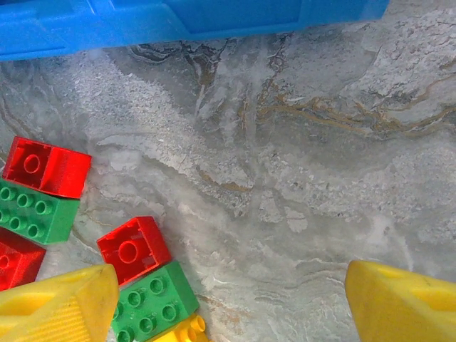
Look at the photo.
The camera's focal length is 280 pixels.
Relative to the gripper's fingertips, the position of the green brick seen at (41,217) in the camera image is higher.
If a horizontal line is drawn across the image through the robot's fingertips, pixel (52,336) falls below it.
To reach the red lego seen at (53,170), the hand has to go left.
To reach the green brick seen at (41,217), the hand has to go left.
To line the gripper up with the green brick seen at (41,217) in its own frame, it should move 12.7cm to the left and 3.5cm down.
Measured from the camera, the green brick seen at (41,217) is 18.5cm away.
